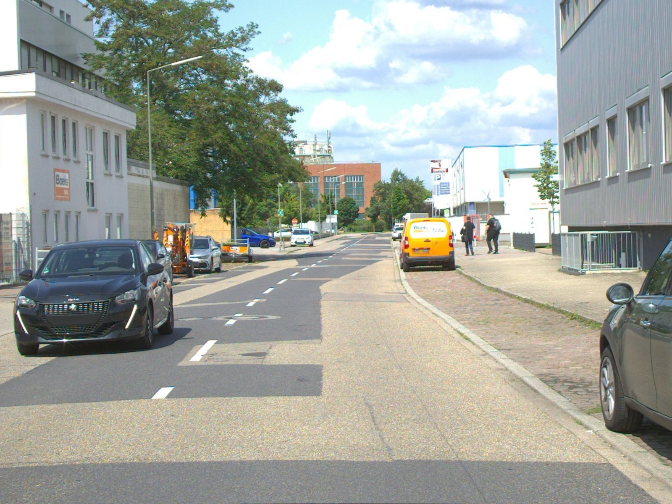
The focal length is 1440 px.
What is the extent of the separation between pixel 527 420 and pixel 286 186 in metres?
68.6

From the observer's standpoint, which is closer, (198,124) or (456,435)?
(456,435)

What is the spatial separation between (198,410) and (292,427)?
1.34 metres

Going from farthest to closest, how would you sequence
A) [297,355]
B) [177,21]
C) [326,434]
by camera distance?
1. [177,21]
2. [297,355]
3. [326,434]

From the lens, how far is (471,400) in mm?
13203

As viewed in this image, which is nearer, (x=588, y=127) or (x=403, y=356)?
(x=403, y=356)

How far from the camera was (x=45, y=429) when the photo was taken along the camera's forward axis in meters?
11.3

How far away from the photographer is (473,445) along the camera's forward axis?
405 inches

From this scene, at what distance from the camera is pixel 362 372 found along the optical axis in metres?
15.2

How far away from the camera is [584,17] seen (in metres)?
49.0

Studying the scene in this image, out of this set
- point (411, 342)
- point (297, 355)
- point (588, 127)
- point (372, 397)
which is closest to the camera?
point (372, 397)

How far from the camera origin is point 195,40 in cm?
7190

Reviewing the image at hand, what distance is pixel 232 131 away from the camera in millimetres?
71016

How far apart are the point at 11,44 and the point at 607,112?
32.2 m

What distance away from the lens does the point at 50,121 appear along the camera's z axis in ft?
145

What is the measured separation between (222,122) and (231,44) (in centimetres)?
387

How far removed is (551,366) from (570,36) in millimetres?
35812

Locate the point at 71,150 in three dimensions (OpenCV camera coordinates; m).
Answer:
(-8.59, -3.28, 46.71)

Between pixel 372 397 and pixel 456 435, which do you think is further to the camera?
pixel 372 397

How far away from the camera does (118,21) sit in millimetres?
71930

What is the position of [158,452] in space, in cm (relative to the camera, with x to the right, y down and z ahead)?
(-120, 134, 971)

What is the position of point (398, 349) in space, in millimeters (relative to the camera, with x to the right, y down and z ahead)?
(799, 1244, 18427)

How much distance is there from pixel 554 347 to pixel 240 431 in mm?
8593
